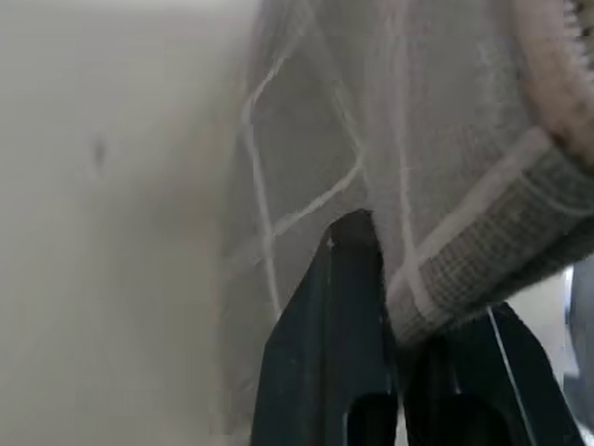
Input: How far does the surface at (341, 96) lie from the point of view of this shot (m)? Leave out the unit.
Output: 0.106
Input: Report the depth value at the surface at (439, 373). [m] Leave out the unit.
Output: 0.060
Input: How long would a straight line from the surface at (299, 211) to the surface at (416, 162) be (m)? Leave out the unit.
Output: 0.056
